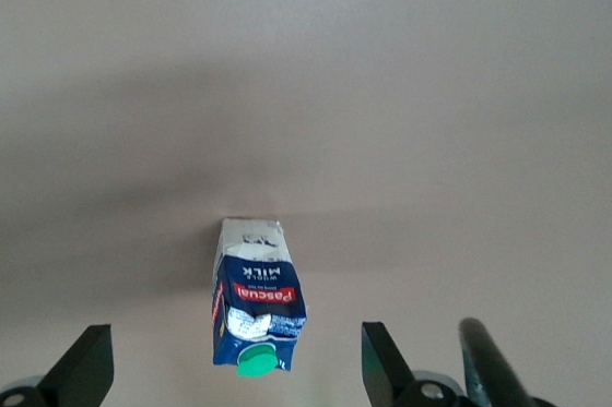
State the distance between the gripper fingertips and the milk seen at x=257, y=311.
Approx. 7.5 inches
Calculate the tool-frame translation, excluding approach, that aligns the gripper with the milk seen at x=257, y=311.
Right by 0.2 inches and down by 2.8 inches
